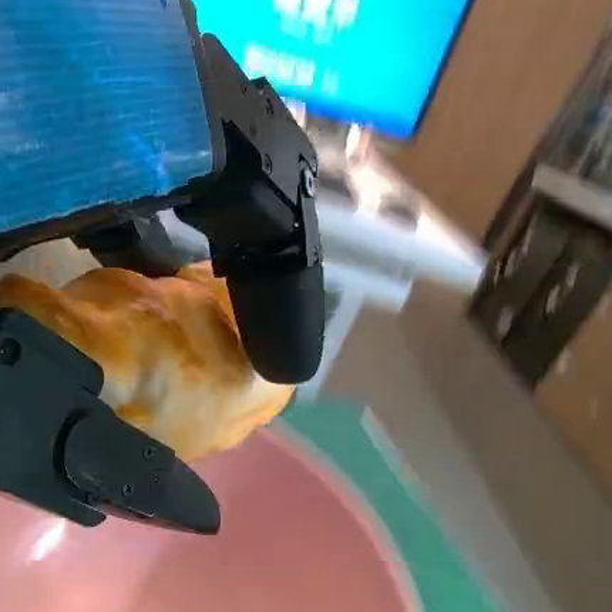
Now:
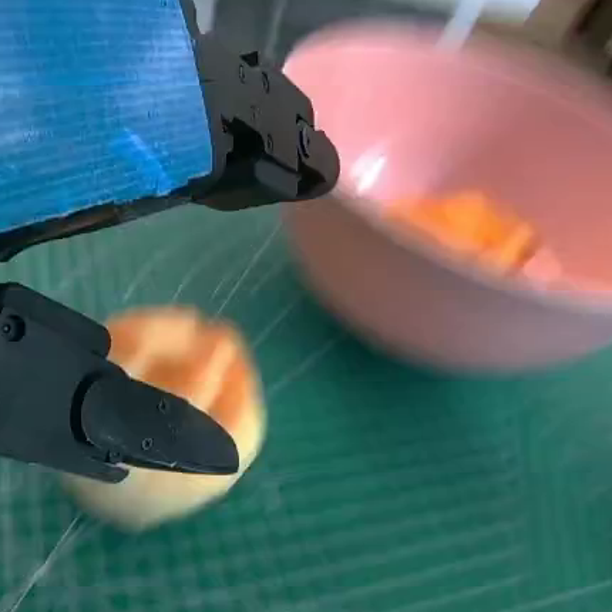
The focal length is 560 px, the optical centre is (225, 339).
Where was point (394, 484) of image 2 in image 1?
out of view
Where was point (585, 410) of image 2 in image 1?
out of view
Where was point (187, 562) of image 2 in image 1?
out of view
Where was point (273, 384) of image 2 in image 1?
out of view
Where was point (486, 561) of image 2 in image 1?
out of view
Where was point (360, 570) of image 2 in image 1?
out of view
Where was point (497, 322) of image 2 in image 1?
out of view
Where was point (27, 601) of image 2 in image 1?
out of view
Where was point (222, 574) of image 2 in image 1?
out of view
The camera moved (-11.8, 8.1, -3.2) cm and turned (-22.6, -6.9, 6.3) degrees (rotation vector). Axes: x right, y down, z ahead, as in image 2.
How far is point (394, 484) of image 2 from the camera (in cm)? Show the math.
Match in image 1: out of view, so can't triangulate
Depth ≈ 22.7 cm
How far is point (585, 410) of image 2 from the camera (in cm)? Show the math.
Match in image 1: out of view, so can't triangulate
Depth ≈ 27.6 cm
